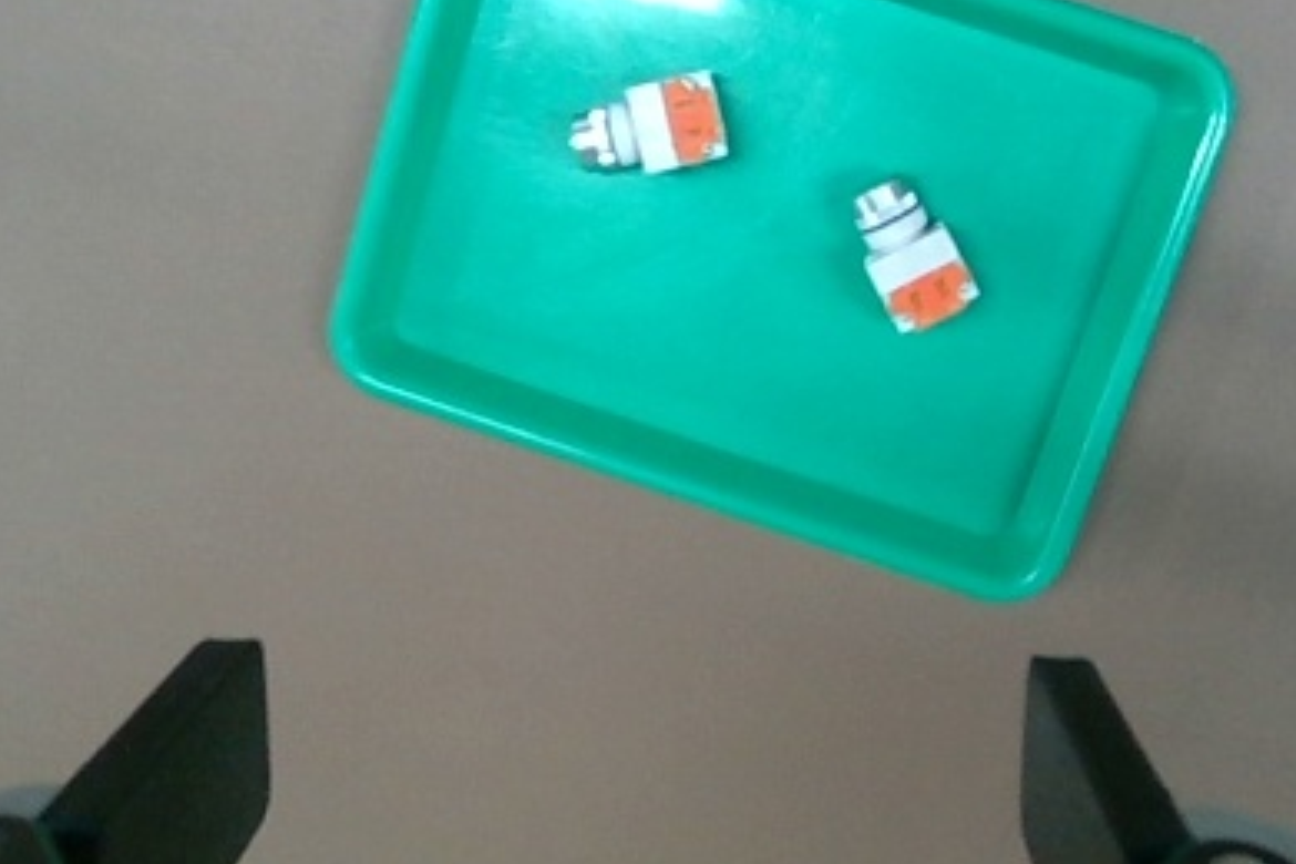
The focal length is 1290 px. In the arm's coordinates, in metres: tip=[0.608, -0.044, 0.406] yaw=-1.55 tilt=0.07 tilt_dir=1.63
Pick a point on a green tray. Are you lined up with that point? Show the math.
Green tray: pixel (676, 330)
Where the gripper would land: (773, 298)
Gap right in the picture ≈ -0.044 m
Gap up in the picture ≈ -0.014 m
Picture right, in the arm's axes = (cos(yaw), sin(yaw)) = (cos(-1.55), sin(-1.55)) = (0.021, -1.000)
Picture up, in the arm's axes = (-sin(yaw), cos(yaw)) = (1.000, 0.021)
Move = gap right × picture right + gap up × picture up = -0.044 × (0.021, -1.000) + (-0.014) × (1.000, 0.021) = (-0.015, 0.044) m
Target = tip + move = (0.608, -0.044) + (-0.015, 0.044) = (0.593, 0.000) m
Length of the move = √((-0.015)² + 0.044²) = 0.046 m
Lined up (within 0.02 m)? 0.046 ≥ 0.02, so no
